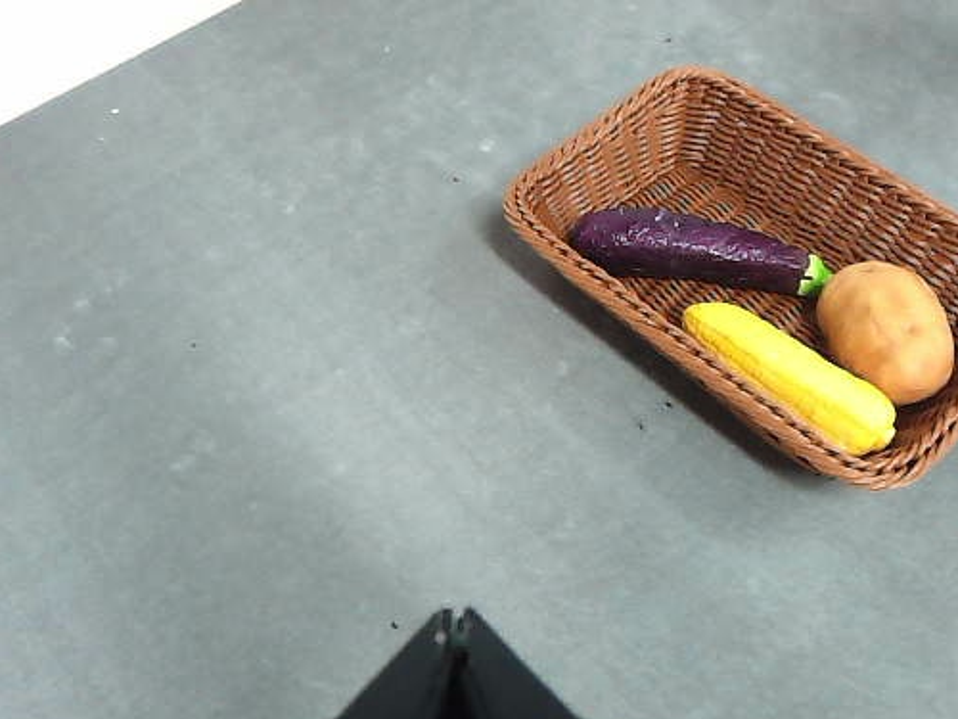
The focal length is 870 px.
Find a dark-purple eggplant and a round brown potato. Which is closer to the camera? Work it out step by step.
Dark-purple eggplant: at (690, 248), depth ≈ 55.4 cm
Round brown potato: at (884, 328), depth ≈ 49.2 cm
Depths: 49.2 < 55.4
Answer: round brown potato
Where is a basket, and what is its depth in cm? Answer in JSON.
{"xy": [729, 135], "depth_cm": 59.9}
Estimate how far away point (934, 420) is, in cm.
45.6
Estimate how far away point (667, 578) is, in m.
0.487
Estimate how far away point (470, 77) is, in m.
0.702
